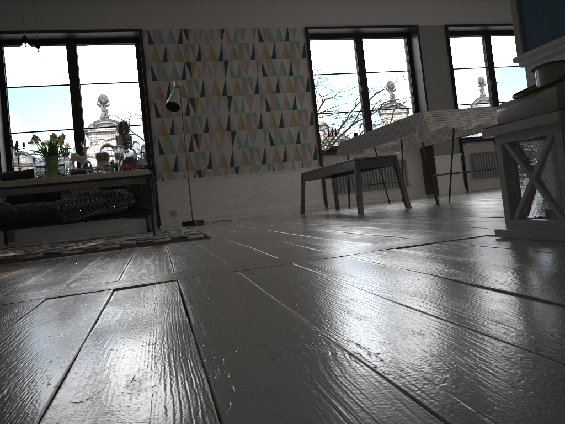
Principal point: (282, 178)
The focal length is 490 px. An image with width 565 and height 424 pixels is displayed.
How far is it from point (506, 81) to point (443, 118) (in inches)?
1803

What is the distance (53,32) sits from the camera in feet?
20.2

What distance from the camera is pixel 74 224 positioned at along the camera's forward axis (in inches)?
250

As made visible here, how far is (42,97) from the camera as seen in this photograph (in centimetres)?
3483

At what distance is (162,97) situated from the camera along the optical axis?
6476 mm

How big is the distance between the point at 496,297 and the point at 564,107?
723 mm

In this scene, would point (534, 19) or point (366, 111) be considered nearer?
point (534, 19)

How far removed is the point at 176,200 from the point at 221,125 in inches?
46.6

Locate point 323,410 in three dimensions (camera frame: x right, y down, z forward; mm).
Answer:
(34, 194, 409)

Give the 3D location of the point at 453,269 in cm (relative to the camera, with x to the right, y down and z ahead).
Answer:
(34, 18, 98)

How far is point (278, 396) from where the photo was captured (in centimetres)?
45

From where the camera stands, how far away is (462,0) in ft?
25.2

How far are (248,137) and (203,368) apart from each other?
623 centimetres

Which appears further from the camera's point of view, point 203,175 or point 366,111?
point 366,111

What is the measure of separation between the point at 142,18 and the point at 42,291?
19.1 ft

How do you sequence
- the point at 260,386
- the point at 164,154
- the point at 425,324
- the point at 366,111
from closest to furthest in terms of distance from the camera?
the point at 260,386 → the point at 425,324 → the point at 164,154 → the point at 366,111

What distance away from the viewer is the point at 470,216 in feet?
7.94

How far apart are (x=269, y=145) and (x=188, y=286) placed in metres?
5.69

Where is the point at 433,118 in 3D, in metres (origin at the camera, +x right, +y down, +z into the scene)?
(1.25, -0.49, 4.05)

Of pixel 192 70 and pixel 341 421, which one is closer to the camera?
pixel 341 421

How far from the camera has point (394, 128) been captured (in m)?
4.49

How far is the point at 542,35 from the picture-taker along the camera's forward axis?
1652mm

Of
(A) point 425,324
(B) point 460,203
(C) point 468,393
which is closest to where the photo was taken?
(C) point 468,393
